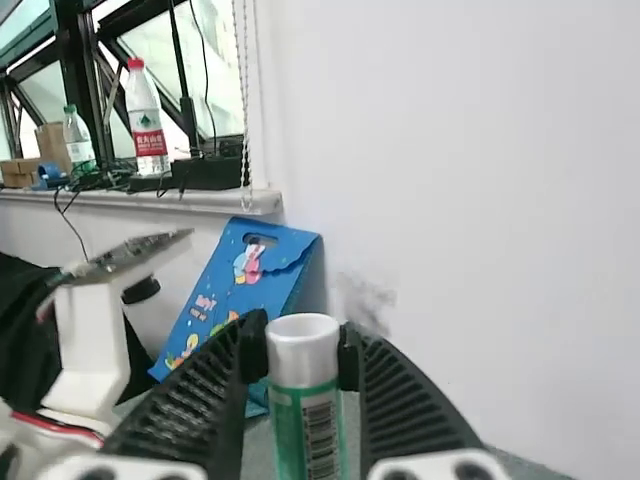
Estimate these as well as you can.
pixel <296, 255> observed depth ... 63.0 centimetres
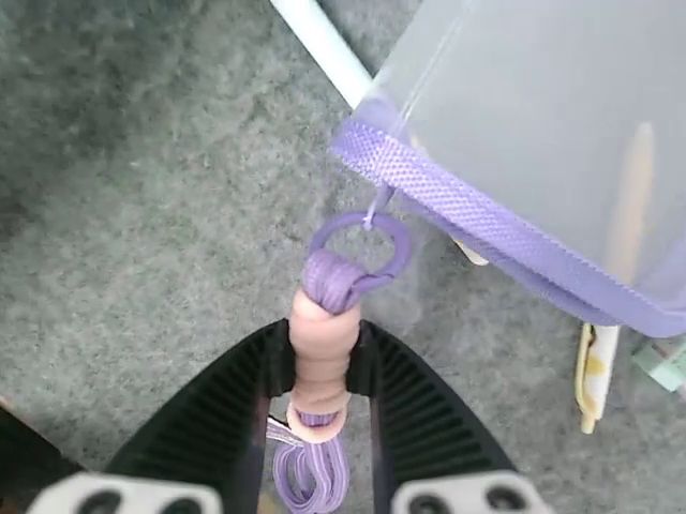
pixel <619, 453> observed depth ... 24.6 centimetres
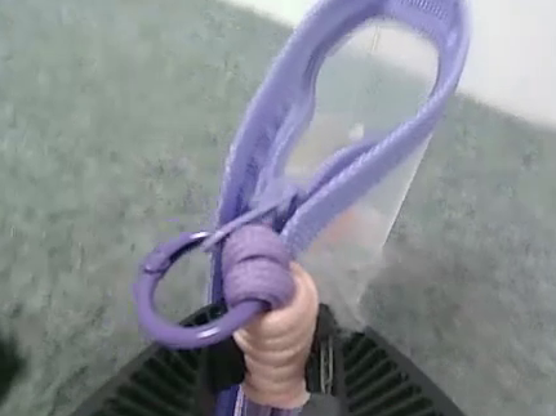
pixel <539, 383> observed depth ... 33.8 centimetres
